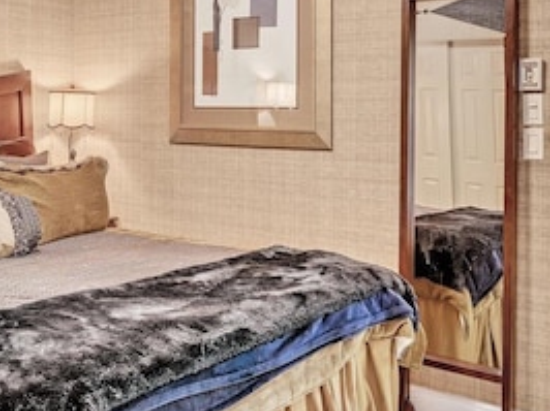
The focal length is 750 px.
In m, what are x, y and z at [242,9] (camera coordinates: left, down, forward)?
(0.16, -0.96, 3.61)

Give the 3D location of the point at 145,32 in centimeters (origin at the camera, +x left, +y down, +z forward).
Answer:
(70, -94, 396)

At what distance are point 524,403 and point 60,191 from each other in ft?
6.77

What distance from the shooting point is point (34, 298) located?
88.1 inches

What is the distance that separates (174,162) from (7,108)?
931mm

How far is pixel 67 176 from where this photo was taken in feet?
11.0

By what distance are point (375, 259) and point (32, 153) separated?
6.08ft

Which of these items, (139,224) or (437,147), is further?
(139,224)

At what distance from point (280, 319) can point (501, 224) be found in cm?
129

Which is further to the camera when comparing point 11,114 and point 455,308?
point 11,114

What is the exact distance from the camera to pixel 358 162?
335 cm

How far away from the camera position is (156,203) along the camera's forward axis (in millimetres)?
4023

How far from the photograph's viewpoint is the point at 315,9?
3391mm

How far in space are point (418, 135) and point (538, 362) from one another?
3.17ft

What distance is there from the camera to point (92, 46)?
4.16m

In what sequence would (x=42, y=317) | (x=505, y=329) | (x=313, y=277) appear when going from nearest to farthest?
(x=42, y=317) < (x=313, y=277) < (x=505, y=329)

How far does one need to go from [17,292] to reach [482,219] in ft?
5.86

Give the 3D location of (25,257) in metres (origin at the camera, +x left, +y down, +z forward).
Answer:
(0.97, 0.20, 2.86)

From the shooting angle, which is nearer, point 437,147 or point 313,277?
point 313,277

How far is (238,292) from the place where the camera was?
2.22m

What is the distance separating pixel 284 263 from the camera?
257cm

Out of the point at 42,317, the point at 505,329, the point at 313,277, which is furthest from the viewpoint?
the point at 505,329

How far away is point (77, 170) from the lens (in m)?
3.44
